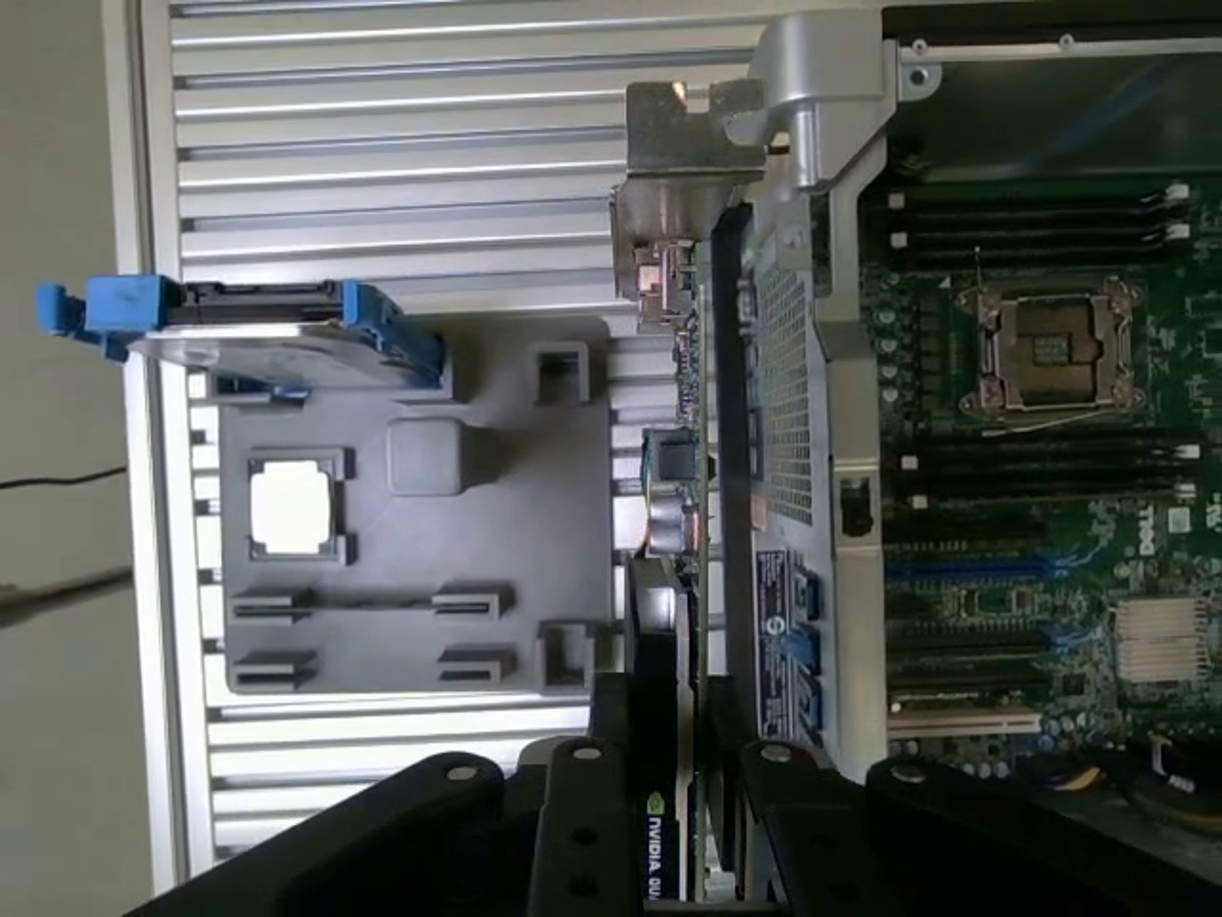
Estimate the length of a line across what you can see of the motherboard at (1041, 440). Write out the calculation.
Actual size: about 30.7 cm
Opposite edges: (1041, 182), (1041, 759)
Size in the image = 759 - 182 = 577 px
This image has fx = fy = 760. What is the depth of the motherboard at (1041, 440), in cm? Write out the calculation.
Distance = focal length * actual size / size in the image = 760 * 30.7 / 577 = 40.4 cm
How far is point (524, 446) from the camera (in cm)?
41.7
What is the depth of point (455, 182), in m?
0.419
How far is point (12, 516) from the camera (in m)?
1.248
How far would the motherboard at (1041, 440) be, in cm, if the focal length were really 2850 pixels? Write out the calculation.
Distance = focal length * actual size / size in the image = 2850 * 30.7 / 577 = 151.6 cm
